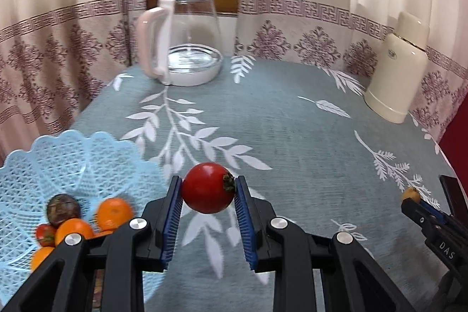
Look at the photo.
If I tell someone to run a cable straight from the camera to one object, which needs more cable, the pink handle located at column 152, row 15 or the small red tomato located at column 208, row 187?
The pink handle
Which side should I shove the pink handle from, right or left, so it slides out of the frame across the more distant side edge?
Left
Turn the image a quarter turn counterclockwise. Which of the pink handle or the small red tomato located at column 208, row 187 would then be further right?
The small red tomato
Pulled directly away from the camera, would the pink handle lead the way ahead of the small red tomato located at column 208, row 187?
Yes
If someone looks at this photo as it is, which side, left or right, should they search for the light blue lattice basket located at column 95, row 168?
Left
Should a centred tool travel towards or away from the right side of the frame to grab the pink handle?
Away from
